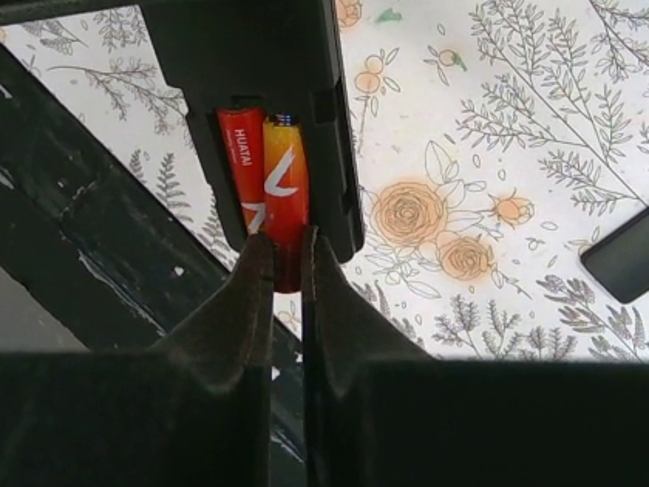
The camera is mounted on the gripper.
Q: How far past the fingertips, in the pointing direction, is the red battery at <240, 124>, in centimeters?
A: 1.1 cm more.
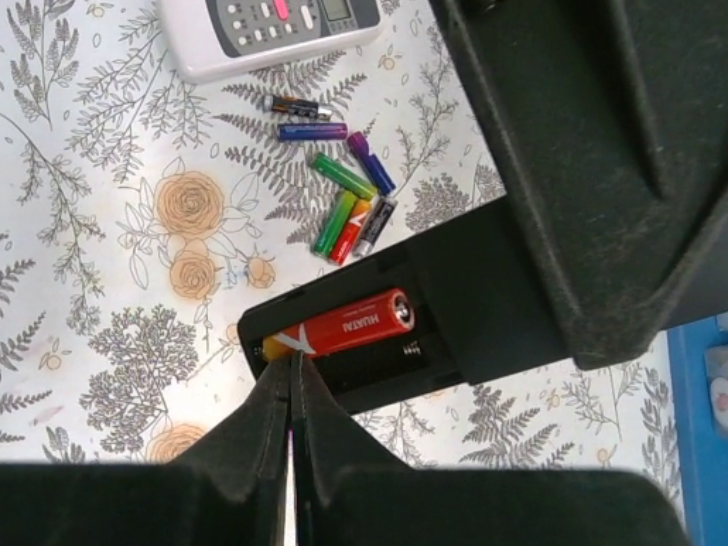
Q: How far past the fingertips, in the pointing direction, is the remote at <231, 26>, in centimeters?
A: 24.1 cm more.
